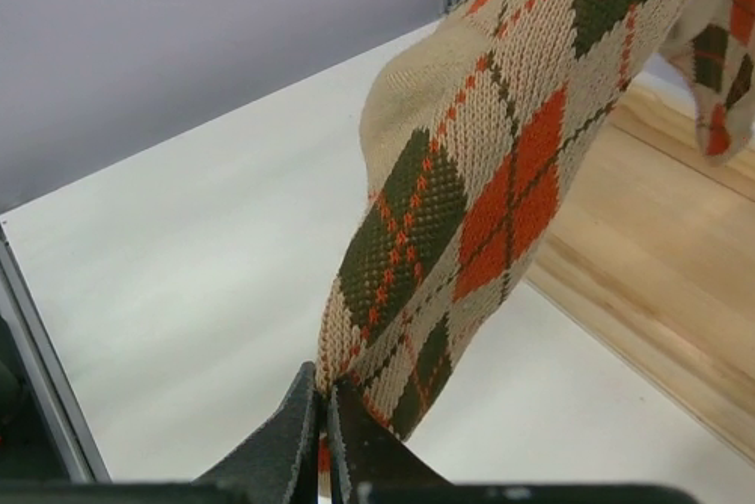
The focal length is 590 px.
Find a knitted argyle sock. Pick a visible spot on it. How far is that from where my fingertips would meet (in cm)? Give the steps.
Where the fingertips would meet: pixel (322, 378), depth ≈ 14.9 cm
Knitted argyle sock: pixel (481, 119), depth ≈ 12.4 cm
Ahead = object depth − fingertip depth = 12.4 − 14.9 = -2.5 cm
Right of the fingertips ≈ 3.4 cm
Down from the fingertips ≈ -5.8 cm
Straight-line distance = √(ahead² + right² + down²) = √((-2.5)² + 3.4² + (-5.8)²) = 7.2 cm
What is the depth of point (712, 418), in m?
0.394
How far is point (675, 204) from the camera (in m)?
0.535
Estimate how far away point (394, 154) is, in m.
0.129
